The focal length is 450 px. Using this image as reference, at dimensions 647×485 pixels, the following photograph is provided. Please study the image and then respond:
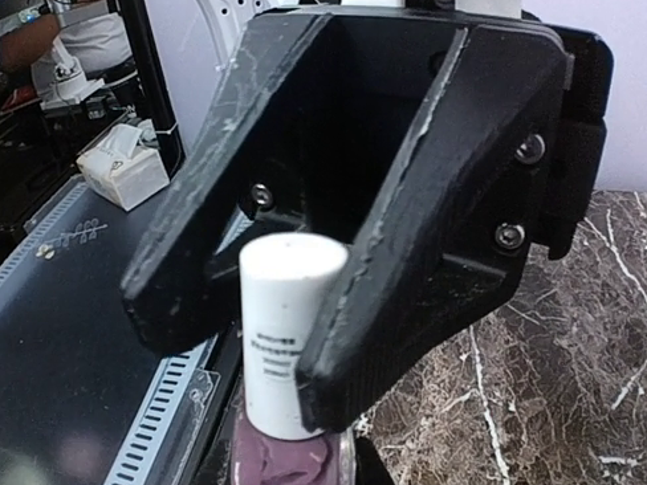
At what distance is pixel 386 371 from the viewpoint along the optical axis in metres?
0.07

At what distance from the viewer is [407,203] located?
2.49 inches

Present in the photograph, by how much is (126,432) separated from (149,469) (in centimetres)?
4.9

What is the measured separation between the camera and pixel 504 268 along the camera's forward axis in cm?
10.0

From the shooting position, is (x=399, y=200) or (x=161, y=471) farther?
(x=161, y=471)

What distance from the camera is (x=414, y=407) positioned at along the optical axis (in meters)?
0.39

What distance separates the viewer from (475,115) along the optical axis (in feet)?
0.23

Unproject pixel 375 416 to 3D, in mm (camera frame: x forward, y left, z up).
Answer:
(382, -48, -154)

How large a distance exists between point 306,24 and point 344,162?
0.118 feet

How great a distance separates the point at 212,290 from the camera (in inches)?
2.91

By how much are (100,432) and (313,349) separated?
0.42 meters

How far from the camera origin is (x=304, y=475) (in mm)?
67

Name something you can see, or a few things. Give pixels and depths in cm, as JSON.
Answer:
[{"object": "tissue box", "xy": [123, 166], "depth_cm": 64.2}, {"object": "purple polish bottle", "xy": [289, 484], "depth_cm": 6.6}]

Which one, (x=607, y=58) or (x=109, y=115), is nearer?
(x=607, y=58)

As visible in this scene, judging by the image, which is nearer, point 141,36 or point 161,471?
point 161,471

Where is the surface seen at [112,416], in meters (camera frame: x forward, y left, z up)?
(0.392, 0.205, -0.174)

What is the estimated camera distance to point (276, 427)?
0.07 meters

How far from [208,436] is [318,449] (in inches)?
13.83
